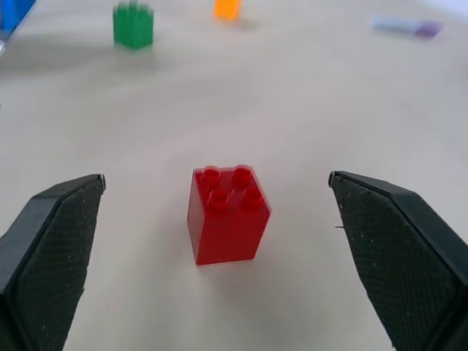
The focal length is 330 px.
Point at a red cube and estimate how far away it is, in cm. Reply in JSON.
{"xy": [228, 215], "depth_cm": 14.7}
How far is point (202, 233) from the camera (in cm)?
15.1
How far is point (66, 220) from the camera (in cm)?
7.4
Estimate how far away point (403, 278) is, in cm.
6.8
